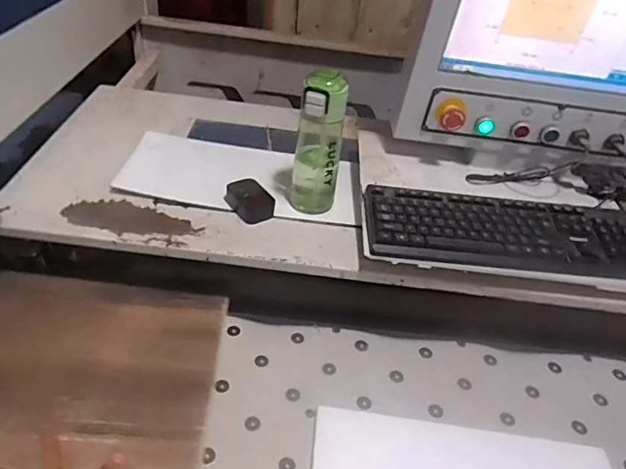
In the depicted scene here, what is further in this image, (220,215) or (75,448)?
(220,215)

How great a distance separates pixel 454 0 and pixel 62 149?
688 millimetres

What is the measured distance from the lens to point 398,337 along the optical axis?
0.791 metres

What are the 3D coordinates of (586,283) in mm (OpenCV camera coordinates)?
(389, 70, 725)

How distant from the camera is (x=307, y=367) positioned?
2.376ft

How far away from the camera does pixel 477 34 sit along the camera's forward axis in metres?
0.738

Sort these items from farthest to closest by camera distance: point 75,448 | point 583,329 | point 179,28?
point 179,28 > point 583,329 > point 75,448

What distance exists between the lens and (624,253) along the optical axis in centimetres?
76.5

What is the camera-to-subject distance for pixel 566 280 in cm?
72.3

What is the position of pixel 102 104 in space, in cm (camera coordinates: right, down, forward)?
(-43.3, -26.8, 99.4)

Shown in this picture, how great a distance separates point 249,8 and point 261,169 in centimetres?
96.5

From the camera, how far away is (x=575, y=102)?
0.799 meters

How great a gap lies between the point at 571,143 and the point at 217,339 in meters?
0.657

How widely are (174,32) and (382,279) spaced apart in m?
0.965

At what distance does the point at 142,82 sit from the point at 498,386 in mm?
1003

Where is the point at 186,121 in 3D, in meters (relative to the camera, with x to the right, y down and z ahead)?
(-0.255, -0.228, 0.981)

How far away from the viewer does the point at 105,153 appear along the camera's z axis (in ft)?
2.793

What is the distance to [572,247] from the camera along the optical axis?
0.758 m

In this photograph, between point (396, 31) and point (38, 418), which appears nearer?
point (38, 418)

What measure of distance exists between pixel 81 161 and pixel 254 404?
0.504 meters

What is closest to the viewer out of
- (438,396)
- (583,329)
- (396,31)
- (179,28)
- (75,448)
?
(75,448)

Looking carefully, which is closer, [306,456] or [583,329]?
[306,456]

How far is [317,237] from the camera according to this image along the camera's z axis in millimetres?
765
